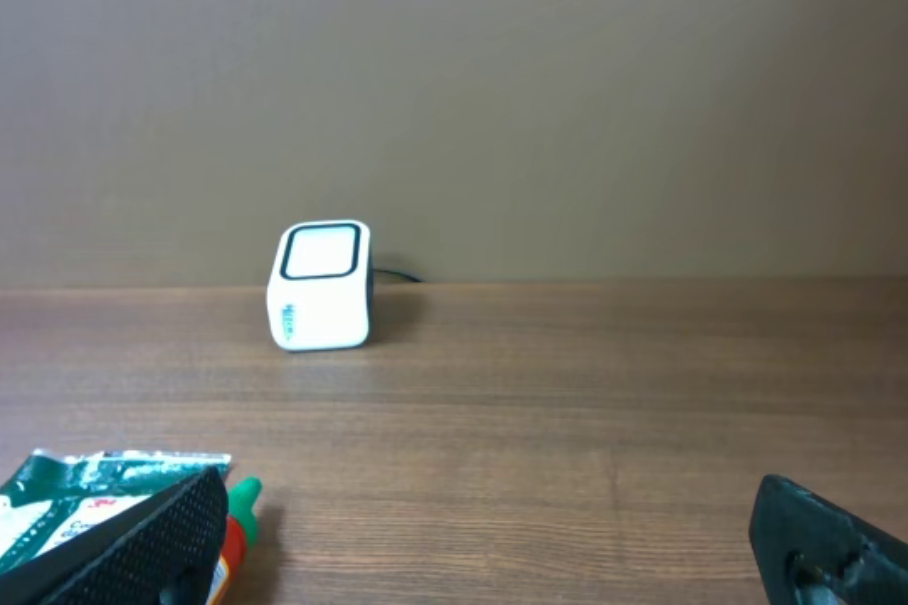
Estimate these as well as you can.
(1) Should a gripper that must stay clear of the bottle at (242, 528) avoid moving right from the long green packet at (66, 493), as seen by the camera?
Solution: Yes.
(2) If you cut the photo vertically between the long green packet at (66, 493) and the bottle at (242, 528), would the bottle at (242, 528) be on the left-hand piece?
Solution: No.
